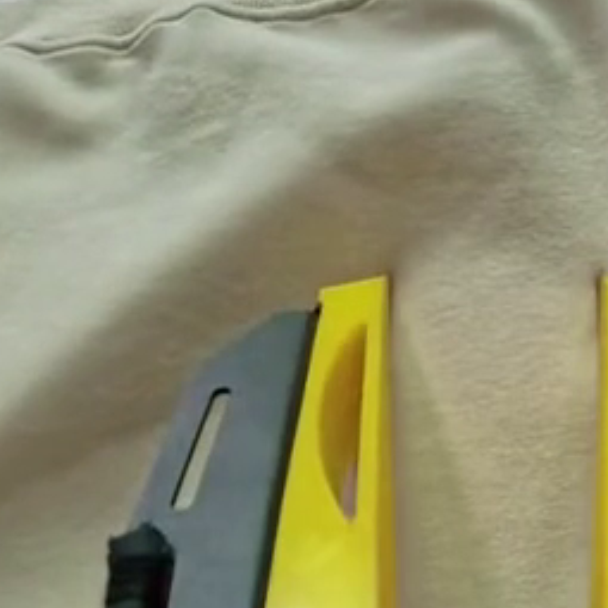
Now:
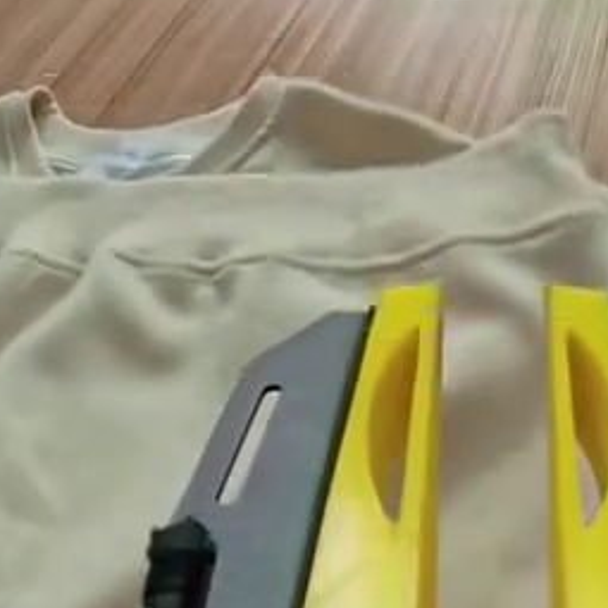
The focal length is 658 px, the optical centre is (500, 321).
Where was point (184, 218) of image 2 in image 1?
[91, 5]
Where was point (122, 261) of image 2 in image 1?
[21, 50]
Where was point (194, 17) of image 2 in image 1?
out of view
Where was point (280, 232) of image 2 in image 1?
out of view
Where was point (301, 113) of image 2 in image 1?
out of view
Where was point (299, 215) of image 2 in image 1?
out of view
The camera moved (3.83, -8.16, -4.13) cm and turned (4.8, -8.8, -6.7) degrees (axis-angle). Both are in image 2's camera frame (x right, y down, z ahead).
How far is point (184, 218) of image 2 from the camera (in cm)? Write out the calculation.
Match in image 1: (91, 5)
Lens distortion: too large to triangulate
Estimated depth: about 32.0 cm
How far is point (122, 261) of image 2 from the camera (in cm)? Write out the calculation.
Match in image 1: (21, 50)
Lens distortion: too large to triangulate
Estimated depth: about 30.2 cm
